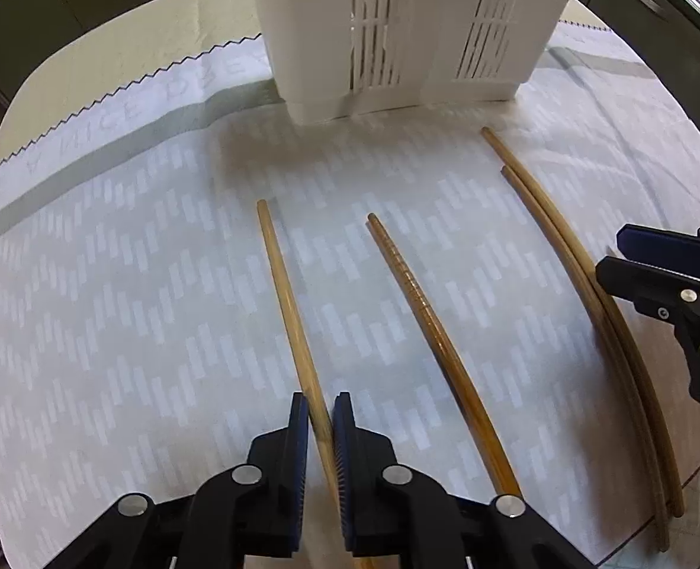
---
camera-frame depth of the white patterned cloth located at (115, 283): The white patterned cloth located at (115, 283) sits about 5 inches away.
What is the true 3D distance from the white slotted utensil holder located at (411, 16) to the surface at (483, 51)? approx 2 inches
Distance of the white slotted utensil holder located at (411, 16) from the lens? The white slotted utensil holder located at (411, 16) sits about 4 inches away.
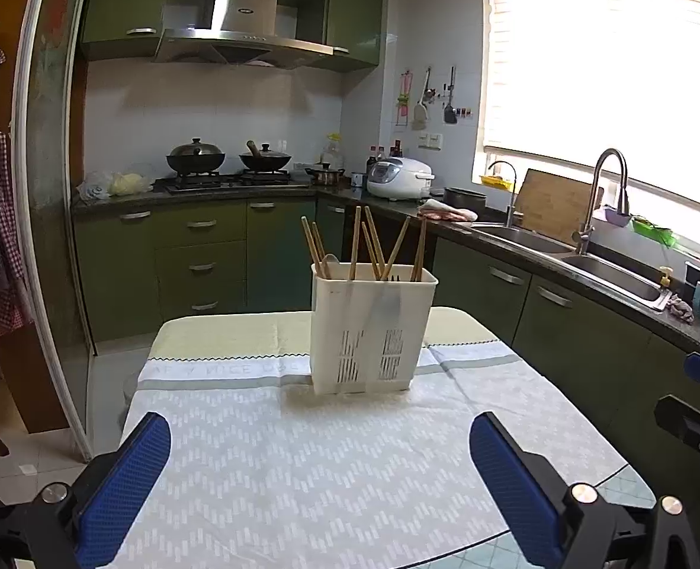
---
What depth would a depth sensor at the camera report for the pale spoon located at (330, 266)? Its depth is about 17 inches.
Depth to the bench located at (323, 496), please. Its depth is about 12 inches.
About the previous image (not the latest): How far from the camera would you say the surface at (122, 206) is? 6 inches, roughly.
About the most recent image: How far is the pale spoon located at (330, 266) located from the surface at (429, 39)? About 80 inches, straight-line.
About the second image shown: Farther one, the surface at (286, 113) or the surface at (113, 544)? The surface at (286, 113) sits farther back.
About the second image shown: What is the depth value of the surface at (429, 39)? Somewhere near 70 inches.
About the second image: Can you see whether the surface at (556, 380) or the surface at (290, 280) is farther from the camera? The surface at (290, 280) is farther.
